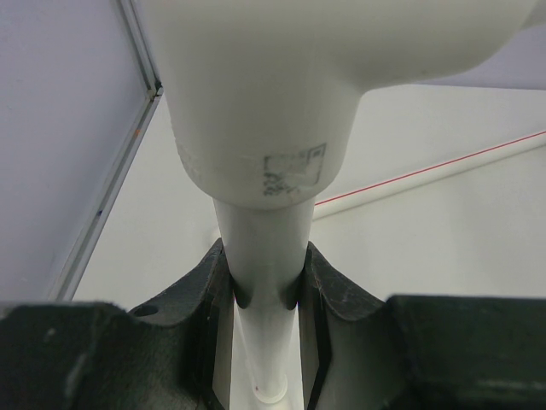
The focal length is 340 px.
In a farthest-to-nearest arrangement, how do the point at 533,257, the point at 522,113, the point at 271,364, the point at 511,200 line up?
the point at 522,113, the point at 511,200, the point at 533,257, the point at 271,364

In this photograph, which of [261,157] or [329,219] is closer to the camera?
[261,157]

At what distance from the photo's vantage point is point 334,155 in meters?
0.07

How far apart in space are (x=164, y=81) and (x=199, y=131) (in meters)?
0.01

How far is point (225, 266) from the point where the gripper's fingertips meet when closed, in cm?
3.9

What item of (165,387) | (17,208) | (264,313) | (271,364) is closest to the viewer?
(165,387)

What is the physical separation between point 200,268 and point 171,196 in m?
0.42

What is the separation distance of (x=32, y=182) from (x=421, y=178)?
535 millimetres

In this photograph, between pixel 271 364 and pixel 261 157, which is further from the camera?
pixel 271 364

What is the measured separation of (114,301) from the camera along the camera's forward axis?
410mm

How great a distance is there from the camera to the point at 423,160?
0.53 m

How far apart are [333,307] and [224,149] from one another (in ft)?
0.13

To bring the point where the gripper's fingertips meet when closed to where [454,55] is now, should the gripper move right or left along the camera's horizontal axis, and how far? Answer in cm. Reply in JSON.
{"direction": "right", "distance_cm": 3.3}

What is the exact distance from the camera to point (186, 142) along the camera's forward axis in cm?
7.1

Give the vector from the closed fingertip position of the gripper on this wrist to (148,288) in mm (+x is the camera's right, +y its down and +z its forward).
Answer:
(-154, 84, 270)

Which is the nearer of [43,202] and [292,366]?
[292,366]

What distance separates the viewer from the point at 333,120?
0.209 ft

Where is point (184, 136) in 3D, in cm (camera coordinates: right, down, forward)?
(-1.9, -1.5, 7.1)

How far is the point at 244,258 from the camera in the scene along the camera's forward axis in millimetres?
102

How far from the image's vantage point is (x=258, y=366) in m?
0.19

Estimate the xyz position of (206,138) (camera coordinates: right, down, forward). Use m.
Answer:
(-0.013, -0.013, 0.066)

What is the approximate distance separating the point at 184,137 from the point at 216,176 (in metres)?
0.01

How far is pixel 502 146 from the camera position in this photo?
52.5 centimetres

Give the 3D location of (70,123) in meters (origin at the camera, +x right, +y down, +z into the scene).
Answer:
(-0.293, -0.120, 0.478)

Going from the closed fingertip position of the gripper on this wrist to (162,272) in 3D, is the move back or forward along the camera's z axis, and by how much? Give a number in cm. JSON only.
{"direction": "forward", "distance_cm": 28.2}

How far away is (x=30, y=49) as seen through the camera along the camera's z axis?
0.40m

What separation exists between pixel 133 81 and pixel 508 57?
2.289 ft
